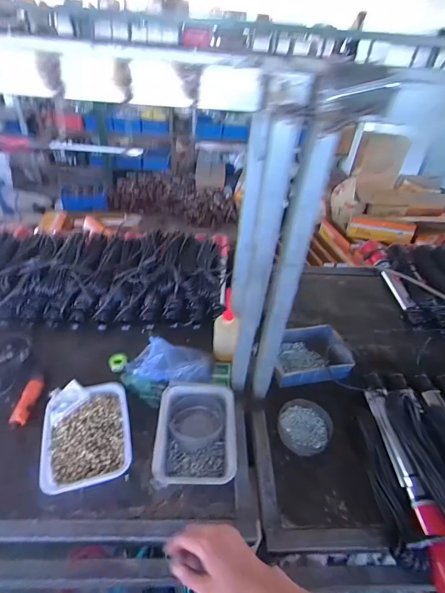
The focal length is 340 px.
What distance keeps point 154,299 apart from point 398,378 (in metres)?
0.84

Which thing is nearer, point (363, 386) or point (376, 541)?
point (376, 541)

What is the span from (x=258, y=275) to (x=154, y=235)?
81.1cm

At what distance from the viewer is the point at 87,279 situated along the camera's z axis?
117.3 centimetres

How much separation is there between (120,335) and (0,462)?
45.7 cm

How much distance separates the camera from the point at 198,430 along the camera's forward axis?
2.909ft

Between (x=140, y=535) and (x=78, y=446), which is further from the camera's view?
(x=78, y=446)

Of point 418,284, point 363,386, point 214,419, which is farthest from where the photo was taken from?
point 418,284

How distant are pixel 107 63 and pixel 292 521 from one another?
0.94 m

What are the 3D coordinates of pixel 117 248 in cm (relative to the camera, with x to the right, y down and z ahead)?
(-42.8, -19.5, 136.8)

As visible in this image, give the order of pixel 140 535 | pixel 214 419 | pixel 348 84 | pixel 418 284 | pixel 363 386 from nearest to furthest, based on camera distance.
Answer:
1. pixel 348 84
2. pixel 140 535
3. pixel 214 419
4. pixel 363 386
5. pixel 418 284

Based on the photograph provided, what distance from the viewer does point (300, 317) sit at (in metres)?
1.25

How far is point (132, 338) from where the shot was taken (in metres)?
1.12

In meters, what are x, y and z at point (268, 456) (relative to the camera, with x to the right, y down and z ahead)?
(0.117, 0.408, 0.860)

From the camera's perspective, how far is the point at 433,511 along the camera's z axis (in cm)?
74.0

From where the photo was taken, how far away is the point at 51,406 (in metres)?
0.83

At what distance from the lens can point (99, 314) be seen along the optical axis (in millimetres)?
1143

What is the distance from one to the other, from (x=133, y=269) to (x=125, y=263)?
110 mm

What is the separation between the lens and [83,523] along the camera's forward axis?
0.71 m

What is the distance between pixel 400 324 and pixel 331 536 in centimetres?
90.4

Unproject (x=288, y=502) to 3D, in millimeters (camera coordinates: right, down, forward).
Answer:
(155, 484, 789)

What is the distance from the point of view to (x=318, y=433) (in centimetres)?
90.5

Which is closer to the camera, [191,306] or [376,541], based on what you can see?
[376,541]
